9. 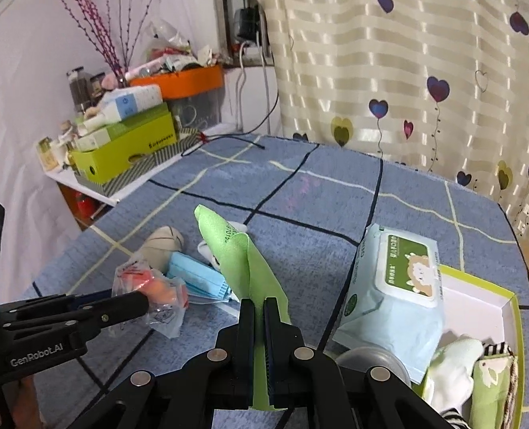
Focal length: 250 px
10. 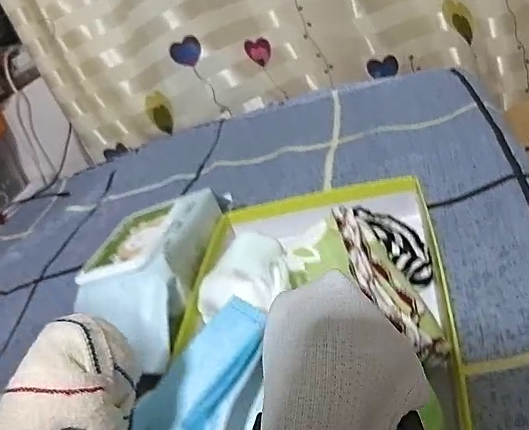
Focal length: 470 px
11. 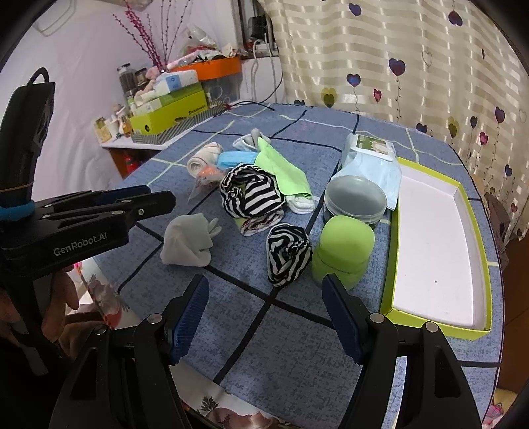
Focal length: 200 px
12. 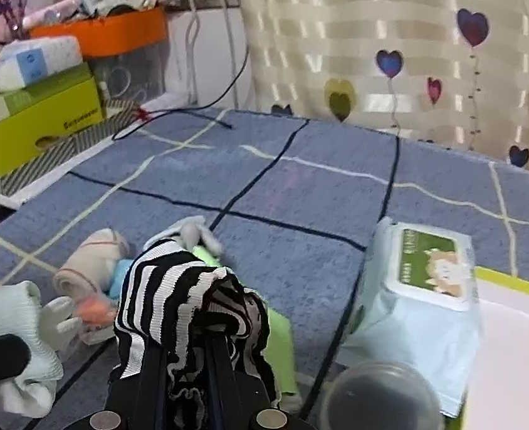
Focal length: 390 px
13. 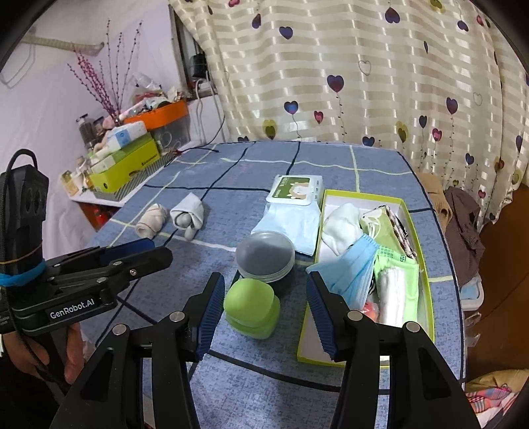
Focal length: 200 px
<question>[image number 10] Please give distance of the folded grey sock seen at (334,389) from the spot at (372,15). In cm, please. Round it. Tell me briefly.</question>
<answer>Looks like 64 cm.</answer>
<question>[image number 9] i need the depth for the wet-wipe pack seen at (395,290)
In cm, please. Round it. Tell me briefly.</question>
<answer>17 cm or so.</answer>
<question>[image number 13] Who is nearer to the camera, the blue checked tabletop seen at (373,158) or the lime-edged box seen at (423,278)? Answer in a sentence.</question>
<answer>The lime-edged box is nearer.</answer>
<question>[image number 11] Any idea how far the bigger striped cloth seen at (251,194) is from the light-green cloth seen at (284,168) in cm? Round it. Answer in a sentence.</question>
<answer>It comes to 8 cm.</answer>
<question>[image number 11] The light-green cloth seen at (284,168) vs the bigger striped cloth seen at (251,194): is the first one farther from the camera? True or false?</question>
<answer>true</answer>
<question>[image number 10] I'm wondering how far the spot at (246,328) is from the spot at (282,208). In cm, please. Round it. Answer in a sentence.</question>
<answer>It comes to 16 cm.</answer>
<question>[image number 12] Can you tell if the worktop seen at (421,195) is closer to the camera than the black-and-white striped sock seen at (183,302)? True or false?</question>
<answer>false</answer>
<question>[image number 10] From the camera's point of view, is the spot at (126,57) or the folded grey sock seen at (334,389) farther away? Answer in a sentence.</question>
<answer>The spot at (126,57) is more distant.</answer>
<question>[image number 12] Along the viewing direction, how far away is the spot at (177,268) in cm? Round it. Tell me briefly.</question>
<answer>Depth: 12 cm.</answer>
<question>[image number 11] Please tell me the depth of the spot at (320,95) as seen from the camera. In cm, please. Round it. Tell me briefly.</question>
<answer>About 59 cm from the camera.</answer>
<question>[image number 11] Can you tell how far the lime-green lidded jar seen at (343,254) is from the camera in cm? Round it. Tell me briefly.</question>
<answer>Estimated at 15 cm.</answer>
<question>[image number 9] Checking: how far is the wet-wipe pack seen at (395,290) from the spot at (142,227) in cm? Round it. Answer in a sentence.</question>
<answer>The distance is about 36 cm.</answer>
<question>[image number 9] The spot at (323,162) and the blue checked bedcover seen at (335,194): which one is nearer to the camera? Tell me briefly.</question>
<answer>Closer: the blue checked bedcover seen at (335,194)</answer>
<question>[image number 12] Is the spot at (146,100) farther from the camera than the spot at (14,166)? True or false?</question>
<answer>true</answer>
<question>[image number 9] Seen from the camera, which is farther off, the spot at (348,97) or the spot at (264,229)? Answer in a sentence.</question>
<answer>It's the spot at (348,97).</answer>
